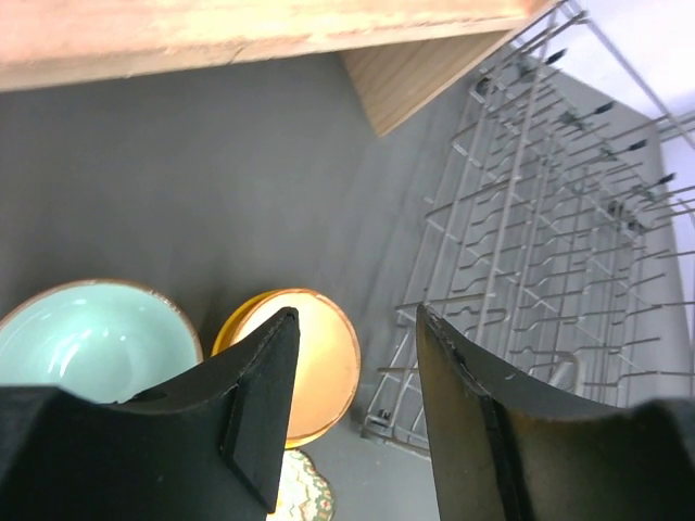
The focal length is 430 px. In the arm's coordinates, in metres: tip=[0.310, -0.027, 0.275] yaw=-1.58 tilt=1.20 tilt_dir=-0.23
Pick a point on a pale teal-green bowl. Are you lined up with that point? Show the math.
Pale teal-green bowl: at (104, 341)
Going straight down, the gripper lands at: (214, 353)
Gap right in the image ≈ -0.084 m
Gap up in the image ≈ 0.004 m
Image right, in the arm's axes = (cos(yaw), sin(yaw)) = (cos(-1.58), sin(-1.58)) = (-0.009, -1.000)
Image up, in the arm's axes = (-sin(yaw), cos(yaw)) = (1.000, -0.009)
Move = gap right × image right + gap up × image up = -0.084 × (-0.009, -1.000) + 0.004 × (1.000, -0.009) = (0.005, 0.084) m
New position = tip + move = (0.310, -0.027) + (0.005, 0.084) = (0.315, 0.057) m
Length of the move = √(0.005² + 0.084²) = 0.084 m
Lined up (within 0.02 m)? 0.084 ≥ 0.02, so no
